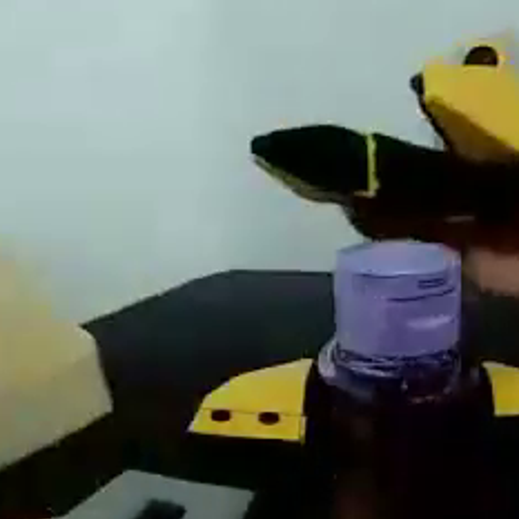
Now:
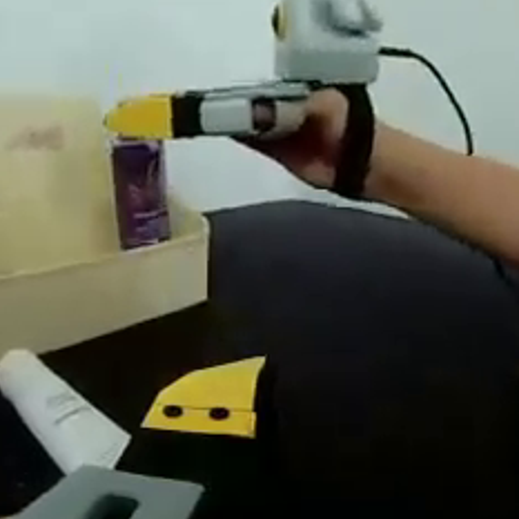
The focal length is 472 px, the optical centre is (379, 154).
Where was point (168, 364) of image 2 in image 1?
[70, 487]
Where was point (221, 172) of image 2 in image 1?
[139, 263]
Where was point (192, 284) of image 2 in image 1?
[92, 401]
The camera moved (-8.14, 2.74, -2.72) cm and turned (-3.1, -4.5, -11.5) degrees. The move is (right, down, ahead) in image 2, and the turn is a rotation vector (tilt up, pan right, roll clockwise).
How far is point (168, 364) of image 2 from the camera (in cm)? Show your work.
Same point in image 1: (70, 487)
Lens distortion: too large to triangulate
Estimated depth ≈ 23.2 cm
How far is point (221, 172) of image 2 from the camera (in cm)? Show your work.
Same point in image 1: (139, 263)
Lens distortion: too large to triangulate
Estimated depth ≈ 62.6 cm
